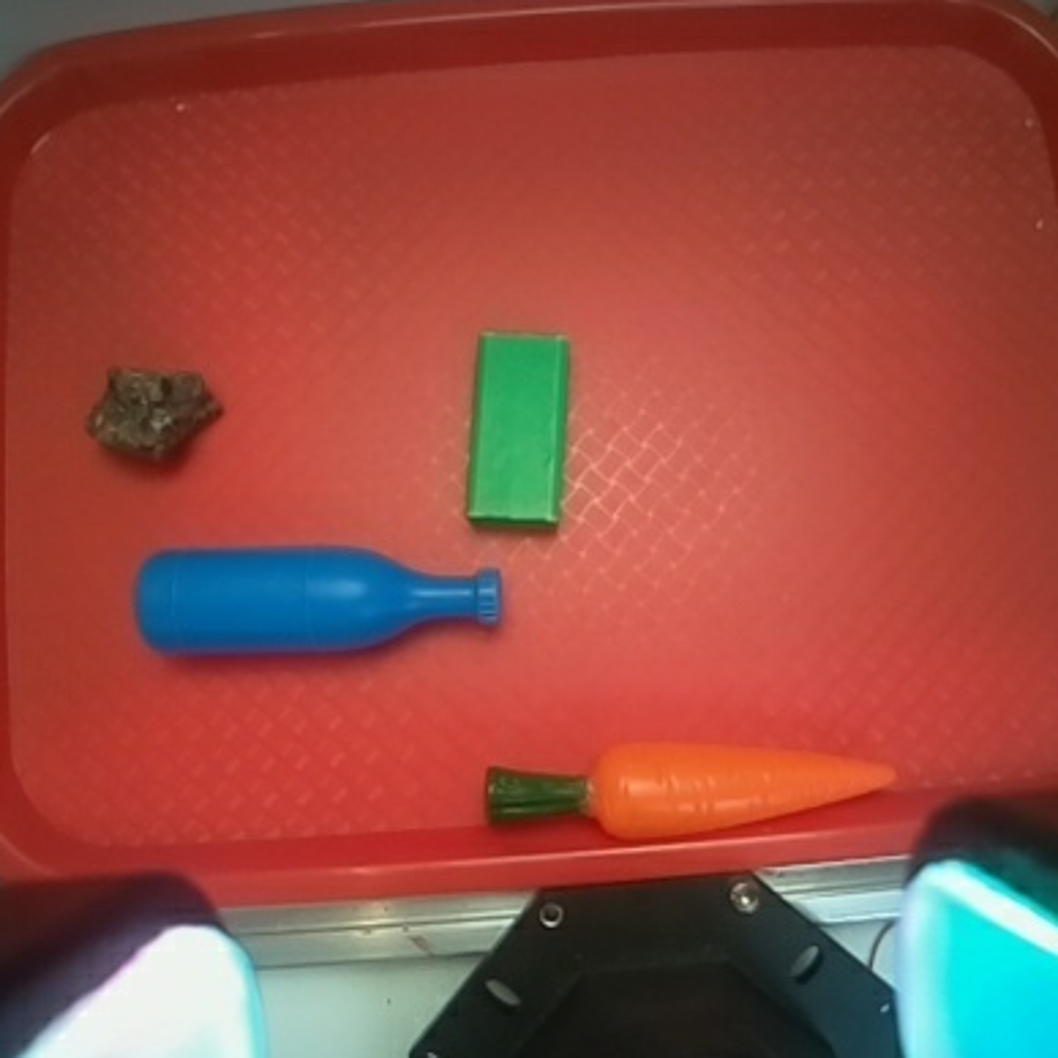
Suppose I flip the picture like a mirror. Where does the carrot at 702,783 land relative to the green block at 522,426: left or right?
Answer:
left
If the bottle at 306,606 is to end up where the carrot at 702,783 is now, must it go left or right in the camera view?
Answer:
right
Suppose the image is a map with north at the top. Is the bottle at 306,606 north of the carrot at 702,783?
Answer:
yes
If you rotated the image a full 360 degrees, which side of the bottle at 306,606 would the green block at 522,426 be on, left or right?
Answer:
right
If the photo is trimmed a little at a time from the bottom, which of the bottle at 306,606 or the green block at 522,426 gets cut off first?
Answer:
the bottle
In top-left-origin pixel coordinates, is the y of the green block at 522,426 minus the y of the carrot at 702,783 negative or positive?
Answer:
negative
